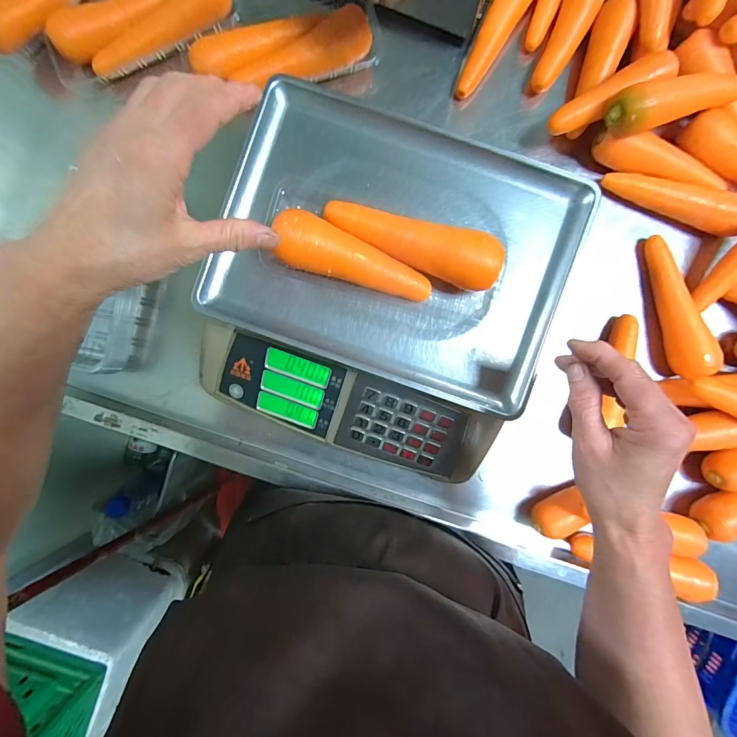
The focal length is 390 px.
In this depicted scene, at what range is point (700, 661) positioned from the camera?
1070mm

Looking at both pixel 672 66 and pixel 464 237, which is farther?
pixel 672 66

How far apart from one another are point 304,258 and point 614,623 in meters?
0.368

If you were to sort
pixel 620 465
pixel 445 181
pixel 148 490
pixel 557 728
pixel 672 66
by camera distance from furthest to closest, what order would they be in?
pixel 148 490 → pixel 672 66 → pixel 445 181 → pixel 620 465 → pixel 557 728

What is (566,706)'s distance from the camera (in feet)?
0.647

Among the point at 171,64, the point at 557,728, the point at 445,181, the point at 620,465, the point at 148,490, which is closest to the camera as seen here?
the point at 557,728

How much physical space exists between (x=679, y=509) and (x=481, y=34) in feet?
2.074

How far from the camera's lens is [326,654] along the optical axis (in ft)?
0.615

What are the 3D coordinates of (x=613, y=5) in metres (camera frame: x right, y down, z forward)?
(0.281, -0.417, 0.448)

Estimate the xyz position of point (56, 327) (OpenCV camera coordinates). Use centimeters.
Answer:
(-16.9, -2.2, 20.8)

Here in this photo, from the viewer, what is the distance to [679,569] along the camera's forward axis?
1.475ft

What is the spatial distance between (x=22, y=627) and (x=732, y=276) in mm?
1249

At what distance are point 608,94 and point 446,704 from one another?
56.0 centimetres

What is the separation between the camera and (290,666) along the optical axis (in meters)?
0.177

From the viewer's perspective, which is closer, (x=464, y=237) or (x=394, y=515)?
(x=464, y=237)

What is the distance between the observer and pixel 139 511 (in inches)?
33.01

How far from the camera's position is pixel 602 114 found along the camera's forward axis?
1.423ft

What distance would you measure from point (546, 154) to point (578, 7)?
0.158 m

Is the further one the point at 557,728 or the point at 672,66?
the point at 672,66

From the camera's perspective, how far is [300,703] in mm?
164

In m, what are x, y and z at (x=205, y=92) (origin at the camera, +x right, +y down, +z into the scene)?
(-0.090, -0.153, 0.213)

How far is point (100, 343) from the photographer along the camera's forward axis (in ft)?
1.529

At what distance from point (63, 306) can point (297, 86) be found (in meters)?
0.305
